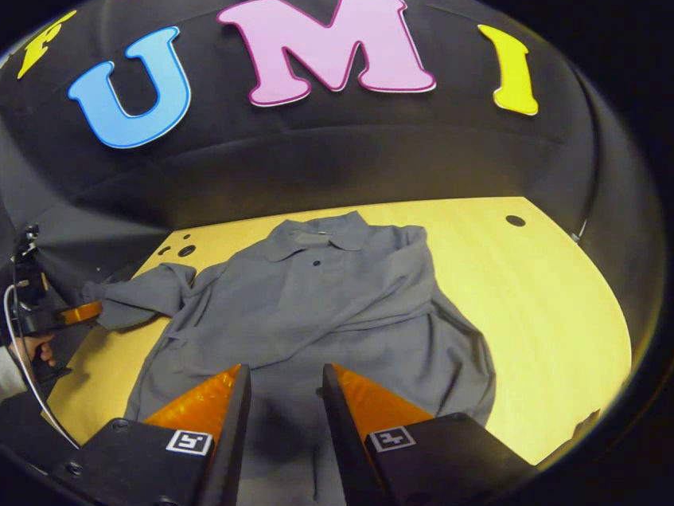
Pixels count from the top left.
Looking at this photo, what's the depth of the surface at column 93, row 377?
Relative to the camera, the surface at column 93, row 377 sits at a depth of 264 millimetres.
Checking: how far is the grey shirt at column 320, row 309 from my camera right now? If it isn't there, say "NOT_FOUND".
By my estimate, the grey shirt at column 320, row 309 is 367 millimetres from the camera.
